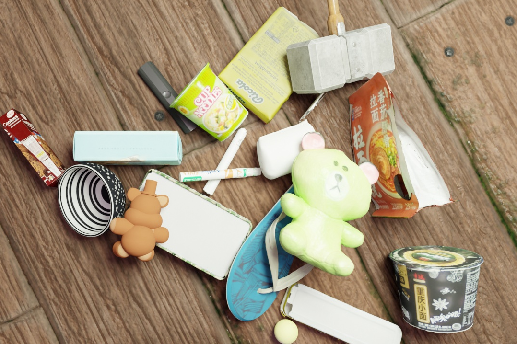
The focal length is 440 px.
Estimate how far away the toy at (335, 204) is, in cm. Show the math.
Edge pixels: (344, 152), (305, 261)
Actual size across the line of sight ≈ 18.0 cm
Size in pixels = √((344 − 305)² + (261 − 152)²) = 116 px
Distance = focal length × actual size / size in pixels = 440 × 18.0 / 116 = 68.3 cm
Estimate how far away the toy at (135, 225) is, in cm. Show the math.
Edge pixels: (147, 179), (147, 261)
Actual size across the line of sight ≈ 13.1 cm
Size in pixels = 261 − 179 = 82 px
Distance = focal length × actual size / size in pixels = 440 × 13.1 / 82 = 70.3 cm
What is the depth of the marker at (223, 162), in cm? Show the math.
Edge pixels: (244, 128), (206, 194)
Actual size across the line of sight ≈ 13.4 cm
Size in pixels = √((244 − 206)² + (194 − 128)²) = 76 px
Distance = focal length × actual size / size in pixels = 440 × 13.4 / 76 = 77.6 cm
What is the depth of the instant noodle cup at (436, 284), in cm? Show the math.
Edge pixels: (389, 258), (483, 259)
Actual size across the line of sight ≈ 15.3 cm
Size in pixels = √((483 − 389)² + (259 − 258)²) = 94 px
Distance = focal length × actual size / size in pixels = 440 × 15.3 / 94 = 71.6 cm
